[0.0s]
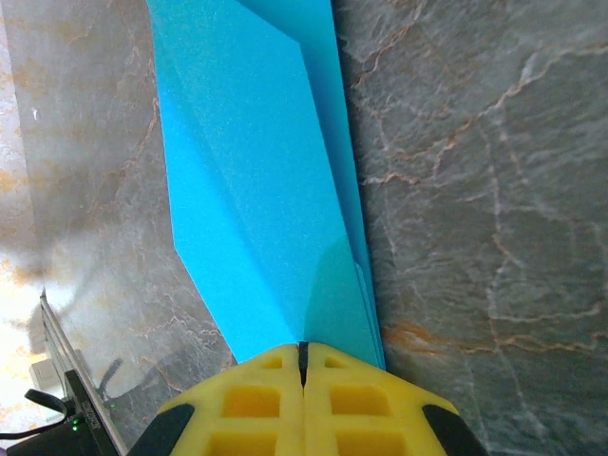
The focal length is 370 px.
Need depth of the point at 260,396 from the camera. 73 mm
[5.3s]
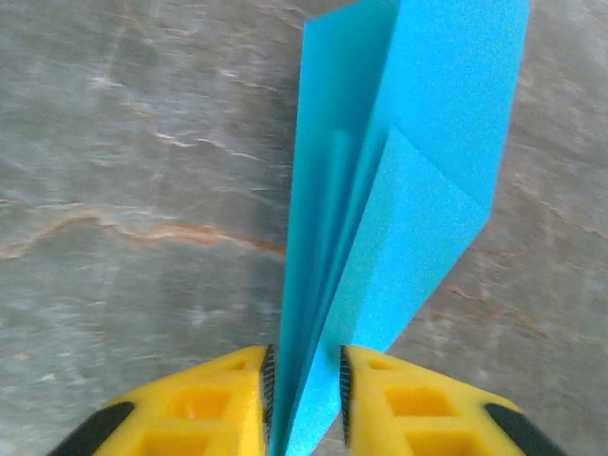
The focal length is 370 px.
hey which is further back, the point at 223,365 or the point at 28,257 the point at 28,257
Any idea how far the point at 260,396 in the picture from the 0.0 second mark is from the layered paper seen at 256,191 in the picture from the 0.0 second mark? 47 mm
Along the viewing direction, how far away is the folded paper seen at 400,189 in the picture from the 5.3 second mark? 113 mm
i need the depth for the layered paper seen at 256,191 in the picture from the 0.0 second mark 94 mm
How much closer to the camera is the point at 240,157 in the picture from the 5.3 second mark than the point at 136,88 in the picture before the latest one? 34 mm
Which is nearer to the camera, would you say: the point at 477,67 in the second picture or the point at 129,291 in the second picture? the point at 129,291 in the second picture
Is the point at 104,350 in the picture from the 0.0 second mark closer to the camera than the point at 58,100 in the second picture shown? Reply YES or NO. NO
